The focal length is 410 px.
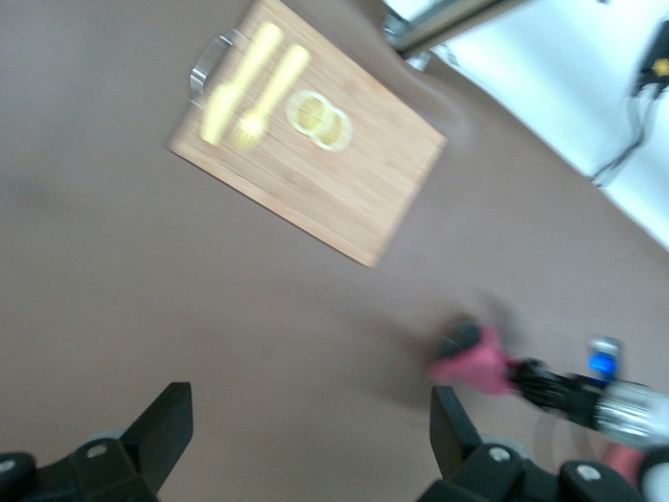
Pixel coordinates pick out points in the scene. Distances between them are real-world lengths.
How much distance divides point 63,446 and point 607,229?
1016 mm

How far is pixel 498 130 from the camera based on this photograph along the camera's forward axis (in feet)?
2.26

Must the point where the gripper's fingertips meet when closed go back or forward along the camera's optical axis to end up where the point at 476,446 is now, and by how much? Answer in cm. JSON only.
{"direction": "back", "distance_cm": 5.0}

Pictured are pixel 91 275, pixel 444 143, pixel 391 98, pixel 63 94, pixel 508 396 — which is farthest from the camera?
pixel 508 396

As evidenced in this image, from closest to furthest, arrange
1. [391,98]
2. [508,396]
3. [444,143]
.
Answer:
[391,98]
[444,143]
[508,396]

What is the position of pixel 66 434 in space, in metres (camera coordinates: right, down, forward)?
(-0.364, 0.240, 0.539)

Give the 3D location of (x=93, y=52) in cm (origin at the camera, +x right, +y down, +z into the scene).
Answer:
(-28.8, -23.9, 47.4)

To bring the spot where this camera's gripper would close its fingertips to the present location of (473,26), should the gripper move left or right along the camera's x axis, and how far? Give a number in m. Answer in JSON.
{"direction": "right", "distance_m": 0.166}

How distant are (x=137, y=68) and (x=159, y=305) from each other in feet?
0.99

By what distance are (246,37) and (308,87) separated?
0.10 meters

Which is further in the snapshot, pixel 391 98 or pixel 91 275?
pixel 391 98

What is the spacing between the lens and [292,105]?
0.55 meters

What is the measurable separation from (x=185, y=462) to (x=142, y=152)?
0.45m

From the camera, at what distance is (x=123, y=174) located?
1.664 ft

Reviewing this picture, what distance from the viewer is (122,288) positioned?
0.53 m

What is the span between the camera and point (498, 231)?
727mm

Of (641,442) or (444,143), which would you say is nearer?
(641,442)

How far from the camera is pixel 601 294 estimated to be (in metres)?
0.85

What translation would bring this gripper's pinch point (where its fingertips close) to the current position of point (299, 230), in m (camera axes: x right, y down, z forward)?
(-0.046, -0.099, 0.434)

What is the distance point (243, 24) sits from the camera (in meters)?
0.52

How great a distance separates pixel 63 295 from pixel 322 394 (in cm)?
39.8

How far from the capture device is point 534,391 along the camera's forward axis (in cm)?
59.1

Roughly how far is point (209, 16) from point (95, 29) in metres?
0.13

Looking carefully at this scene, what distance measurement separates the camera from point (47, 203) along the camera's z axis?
1.592ft

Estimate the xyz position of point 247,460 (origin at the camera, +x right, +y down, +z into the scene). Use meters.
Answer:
(-0.143, 0.324, 0.636)

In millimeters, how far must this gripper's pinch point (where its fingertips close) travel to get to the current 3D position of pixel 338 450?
593

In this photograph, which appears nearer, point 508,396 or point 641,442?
point 641,442
